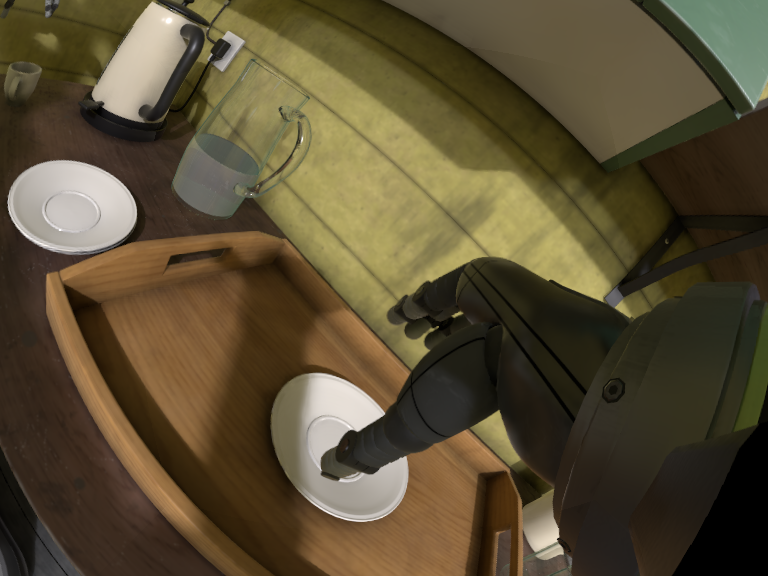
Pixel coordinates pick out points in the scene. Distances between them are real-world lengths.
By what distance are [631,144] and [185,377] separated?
486mm

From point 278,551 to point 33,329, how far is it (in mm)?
238

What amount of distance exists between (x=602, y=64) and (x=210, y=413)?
0.443 meters

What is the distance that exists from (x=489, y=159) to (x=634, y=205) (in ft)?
0.762

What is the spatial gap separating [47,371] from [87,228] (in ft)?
0.484

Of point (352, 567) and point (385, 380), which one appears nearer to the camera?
point (352, 567)

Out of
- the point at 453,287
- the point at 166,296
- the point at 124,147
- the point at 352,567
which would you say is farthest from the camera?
the point at 124,147

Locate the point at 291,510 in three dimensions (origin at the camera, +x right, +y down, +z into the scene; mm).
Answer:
(-69, 166, 186)

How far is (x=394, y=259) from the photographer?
0.472 m

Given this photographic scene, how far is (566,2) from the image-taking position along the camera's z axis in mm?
146

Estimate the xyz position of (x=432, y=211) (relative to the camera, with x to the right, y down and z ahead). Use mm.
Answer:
(70, -111, 441)

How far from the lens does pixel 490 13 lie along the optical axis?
0.791 feet

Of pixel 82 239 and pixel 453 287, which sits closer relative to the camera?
pixel 453 287

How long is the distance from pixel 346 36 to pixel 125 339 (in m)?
0.549

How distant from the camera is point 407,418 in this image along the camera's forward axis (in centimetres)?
8.4

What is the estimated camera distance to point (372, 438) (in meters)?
0.096

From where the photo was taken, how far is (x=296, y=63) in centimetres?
45.5

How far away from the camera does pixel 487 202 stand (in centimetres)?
41.5

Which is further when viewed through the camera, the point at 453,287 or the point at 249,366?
the point at 249,366

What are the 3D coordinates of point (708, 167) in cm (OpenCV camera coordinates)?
(35.9, -13.3, 19.3)

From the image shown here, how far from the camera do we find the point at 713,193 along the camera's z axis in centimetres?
20.9

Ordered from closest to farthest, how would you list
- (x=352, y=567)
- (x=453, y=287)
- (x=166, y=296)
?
1. (x=453, y=287)
2. (x=352, y=567)
3. (x=166, y=296)

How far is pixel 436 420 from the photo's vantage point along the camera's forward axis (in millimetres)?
78
